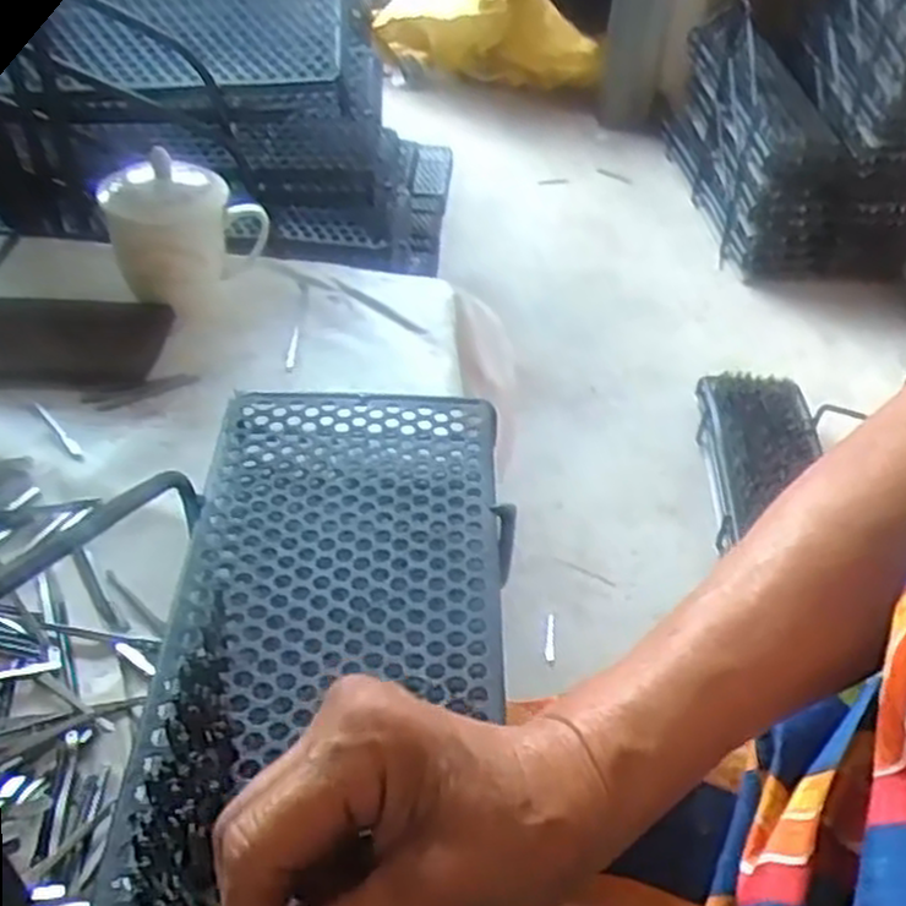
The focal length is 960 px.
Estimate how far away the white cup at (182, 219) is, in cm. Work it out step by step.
Endpoints: (99, 183), (215, 298)
Actual span ≈ 12.1 cm
Apparent span = √((215 - 99)² + (298 - 183)²) = 163 px
Distance from the camera = focal length × actual span / apparent span = 960 × 12.1 / 163 = 71.3 cm
